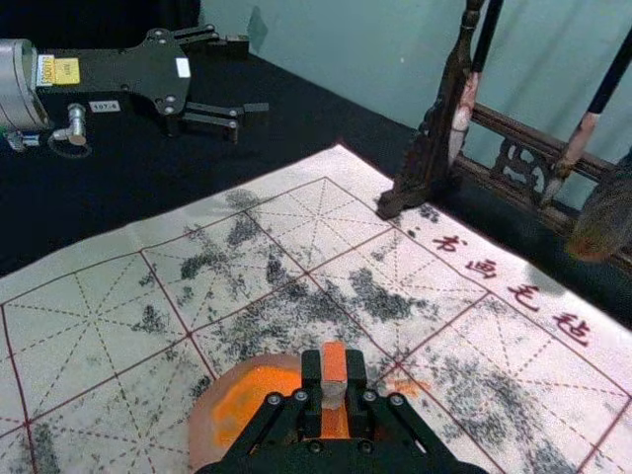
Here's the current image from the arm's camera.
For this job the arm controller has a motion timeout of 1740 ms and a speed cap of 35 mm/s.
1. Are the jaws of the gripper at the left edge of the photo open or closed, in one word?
Open
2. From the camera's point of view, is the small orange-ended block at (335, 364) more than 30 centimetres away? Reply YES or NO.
NO
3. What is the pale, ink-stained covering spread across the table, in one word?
Mat
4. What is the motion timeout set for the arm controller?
1740 ms
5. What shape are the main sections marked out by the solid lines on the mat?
They are square.
